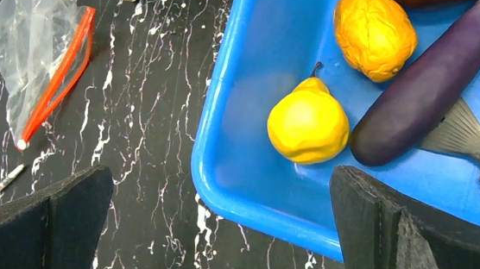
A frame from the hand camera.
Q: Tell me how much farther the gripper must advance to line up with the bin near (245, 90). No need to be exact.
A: The forward distance from the fingertips along the gripper's axis to the bin near (245, 90) is 14 cm.
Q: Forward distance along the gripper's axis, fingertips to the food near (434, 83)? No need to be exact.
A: Ignoring sideways offset, the food near (434, 83) is ahead of the fingertips along the tool axis by 13 cm.
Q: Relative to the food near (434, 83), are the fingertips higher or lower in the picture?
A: The fingertips are lower in the picture.
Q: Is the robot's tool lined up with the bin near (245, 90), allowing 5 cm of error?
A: no
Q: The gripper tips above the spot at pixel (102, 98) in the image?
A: No.
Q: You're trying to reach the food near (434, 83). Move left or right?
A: The side of the gripper that the food near (434, 83) is on is the right.
